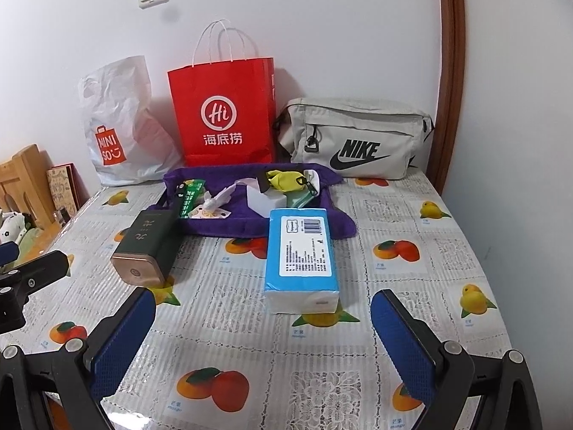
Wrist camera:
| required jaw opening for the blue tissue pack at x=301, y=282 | 9 cm |
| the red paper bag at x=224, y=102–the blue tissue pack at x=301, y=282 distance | 44 cm |
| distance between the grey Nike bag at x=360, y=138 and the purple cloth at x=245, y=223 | 33 cm |
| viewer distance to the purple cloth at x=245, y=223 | 43 cm |
